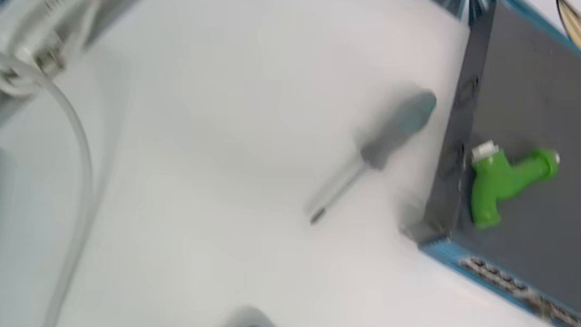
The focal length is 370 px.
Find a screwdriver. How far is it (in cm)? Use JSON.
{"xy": [408, 119], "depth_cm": 32.8}
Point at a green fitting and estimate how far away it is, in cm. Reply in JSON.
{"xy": [503, 178], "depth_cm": 28.9}
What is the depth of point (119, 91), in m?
0.275
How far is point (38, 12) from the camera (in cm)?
25.0
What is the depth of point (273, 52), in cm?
33.9
